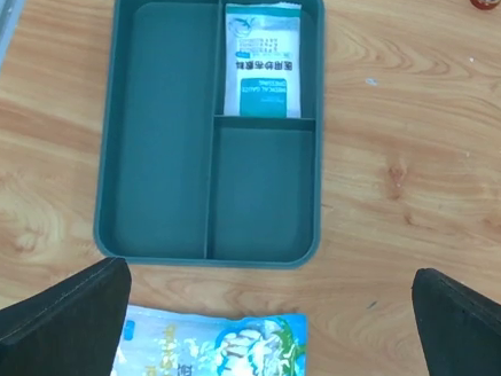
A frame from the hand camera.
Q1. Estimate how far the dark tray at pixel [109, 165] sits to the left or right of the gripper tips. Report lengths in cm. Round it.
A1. Left: 12 centimetres

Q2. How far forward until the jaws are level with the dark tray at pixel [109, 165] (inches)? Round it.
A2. About 7 inches

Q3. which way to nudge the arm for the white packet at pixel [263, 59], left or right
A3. Left

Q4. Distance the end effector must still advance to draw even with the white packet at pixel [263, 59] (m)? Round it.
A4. About 0.26 metres

